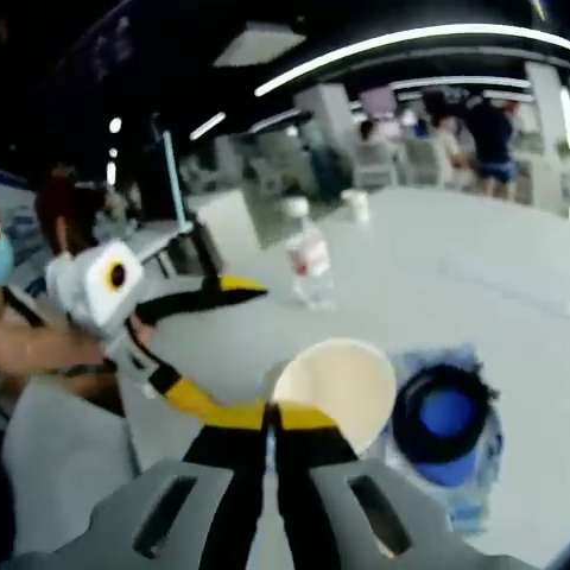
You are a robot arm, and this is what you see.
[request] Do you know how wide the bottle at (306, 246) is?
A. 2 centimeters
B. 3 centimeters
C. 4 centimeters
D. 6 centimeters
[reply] D. 6 centimeters
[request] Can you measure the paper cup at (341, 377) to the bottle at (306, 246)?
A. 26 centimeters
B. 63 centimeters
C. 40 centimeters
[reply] A. 26 centimeters
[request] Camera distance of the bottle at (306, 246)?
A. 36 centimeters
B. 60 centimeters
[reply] A. 36 centimeters
